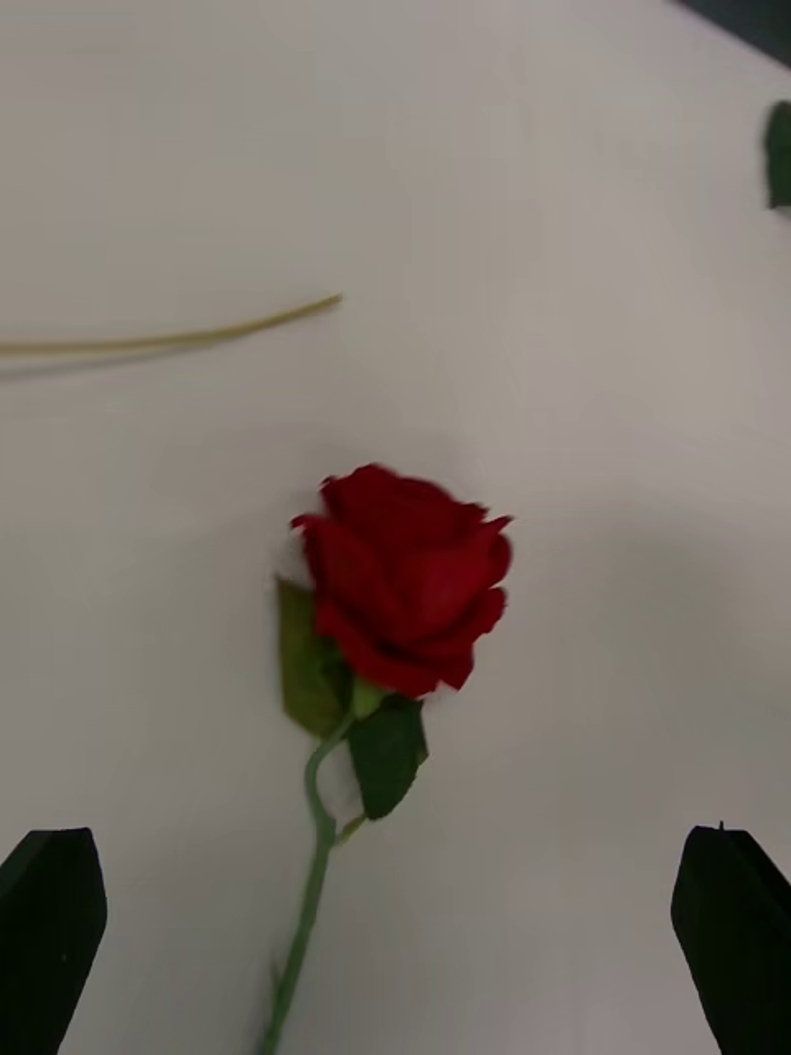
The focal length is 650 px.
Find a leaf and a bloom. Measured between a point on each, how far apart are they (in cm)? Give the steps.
Leaf: pixel (386, 755), depth ≈ 23.8 cm
Bloom: pixel (411, 587), depth ≈ 21.9 cm
Offset in the image plane ≈ 6.4 cm
Depth offset = 23.8 − 21.9 = 1.9 cm
Total distance = √(offset in the image plane² + depth offset²) = √(6.4² + 1.9²) = 6.7 cm
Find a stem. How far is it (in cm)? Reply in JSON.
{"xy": [325, 829], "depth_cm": 26.2}
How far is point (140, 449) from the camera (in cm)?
23.8
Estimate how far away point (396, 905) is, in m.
0.28
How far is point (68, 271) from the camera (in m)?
0.23
